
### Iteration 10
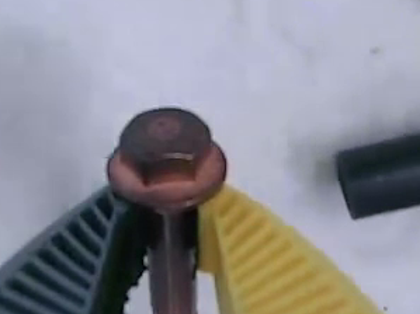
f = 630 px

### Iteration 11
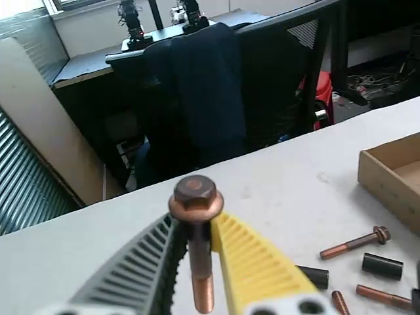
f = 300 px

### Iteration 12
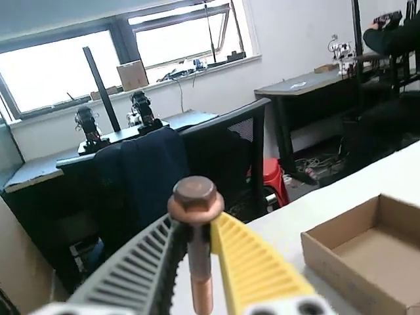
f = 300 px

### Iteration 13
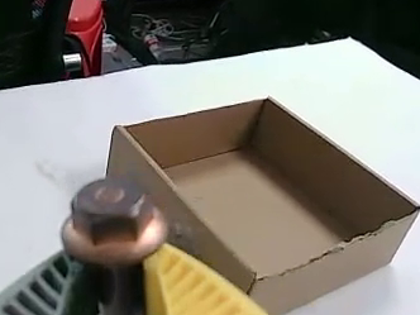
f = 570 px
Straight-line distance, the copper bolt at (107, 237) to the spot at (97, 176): 32.2cm.
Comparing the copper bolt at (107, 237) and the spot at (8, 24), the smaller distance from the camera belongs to the copper bolt at (107, 237).
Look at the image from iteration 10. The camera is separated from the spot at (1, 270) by 10.1cm.
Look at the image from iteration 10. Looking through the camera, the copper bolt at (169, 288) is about 12.4cm away.
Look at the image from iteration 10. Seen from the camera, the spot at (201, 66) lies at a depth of 15.1cm.
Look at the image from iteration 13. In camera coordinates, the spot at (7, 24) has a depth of 71.5cm.
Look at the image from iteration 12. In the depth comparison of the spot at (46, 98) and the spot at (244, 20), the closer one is the spot at (46, 98).
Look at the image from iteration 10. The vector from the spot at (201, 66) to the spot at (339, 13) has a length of 3.5cm.
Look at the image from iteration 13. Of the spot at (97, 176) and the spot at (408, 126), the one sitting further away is the spot at (408, 126).
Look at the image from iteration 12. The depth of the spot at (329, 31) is 268.7cm.
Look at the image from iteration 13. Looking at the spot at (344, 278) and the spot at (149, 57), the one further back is the spot at (149, 57).
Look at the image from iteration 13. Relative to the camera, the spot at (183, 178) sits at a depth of 44.0cm.
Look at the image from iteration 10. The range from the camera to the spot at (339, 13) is 14.4cm.
